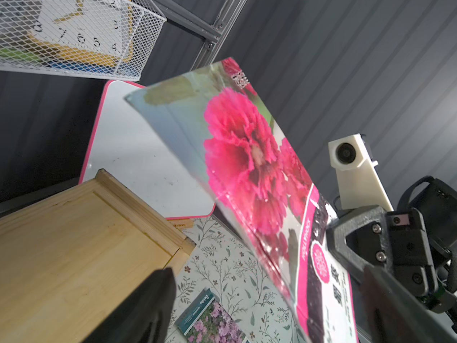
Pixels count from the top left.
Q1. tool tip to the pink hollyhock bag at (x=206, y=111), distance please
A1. Roughly 68 mm.

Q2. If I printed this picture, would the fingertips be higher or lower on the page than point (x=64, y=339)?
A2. Higher.

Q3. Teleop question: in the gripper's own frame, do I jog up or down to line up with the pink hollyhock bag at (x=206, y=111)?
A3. Up.

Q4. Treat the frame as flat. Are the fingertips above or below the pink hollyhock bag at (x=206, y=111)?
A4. Below.

